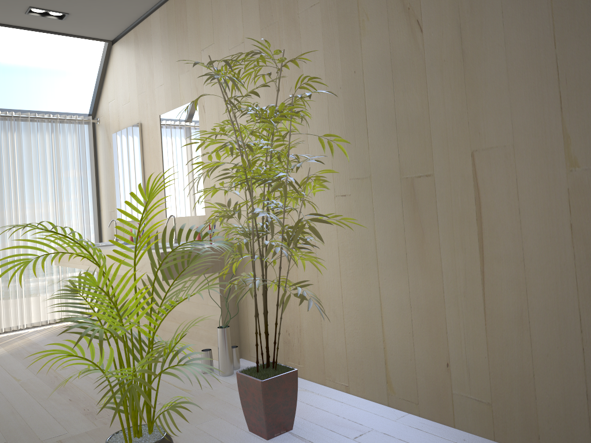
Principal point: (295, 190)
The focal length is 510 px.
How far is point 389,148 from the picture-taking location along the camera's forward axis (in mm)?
2406

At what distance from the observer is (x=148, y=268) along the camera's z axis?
3280 millimetres

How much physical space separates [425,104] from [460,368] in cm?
114

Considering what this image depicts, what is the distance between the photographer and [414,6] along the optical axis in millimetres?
2272

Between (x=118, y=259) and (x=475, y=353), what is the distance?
146cm

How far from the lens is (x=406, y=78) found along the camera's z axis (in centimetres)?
232

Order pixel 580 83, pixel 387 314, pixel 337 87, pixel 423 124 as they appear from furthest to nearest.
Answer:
pixel 337 87 → pixel 387 314 → pixel 423 124 → pixel 580 83

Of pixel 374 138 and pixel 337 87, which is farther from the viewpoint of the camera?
pixel 337 87

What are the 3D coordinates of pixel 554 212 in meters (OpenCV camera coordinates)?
(0.93, 0.08, 1.84)

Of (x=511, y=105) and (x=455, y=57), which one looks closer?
(x=511, y=105)

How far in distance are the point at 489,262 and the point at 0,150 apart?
4.56 metres

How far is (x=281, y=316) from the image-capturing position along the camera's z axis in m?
2.29

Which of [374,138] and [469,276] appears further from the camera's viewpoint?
[374,138]

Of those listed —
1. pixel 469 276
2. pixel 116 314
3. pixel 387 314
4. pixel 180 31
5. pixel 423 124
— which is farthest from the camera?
pixel 180 31

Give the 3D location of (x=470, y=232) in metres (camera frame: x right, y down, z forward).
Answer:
(0.72, 0.17, 2.10)

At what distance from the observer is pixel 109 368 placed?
193 centimetres

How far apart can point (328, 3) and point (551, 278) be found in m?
1.73

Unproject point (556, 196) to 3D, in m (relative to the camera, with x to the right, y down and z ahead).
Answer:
(0.94, 0.02, 1.83)

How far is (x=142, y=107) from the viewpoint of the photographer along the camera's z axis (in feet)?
14.9

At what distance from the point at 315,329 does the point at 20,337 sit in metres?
3.19

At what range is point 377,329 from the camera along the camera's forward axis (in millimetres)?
2504

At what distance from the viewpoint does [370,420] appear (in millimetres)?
2324

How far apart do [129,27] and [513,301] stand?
13.4 feet
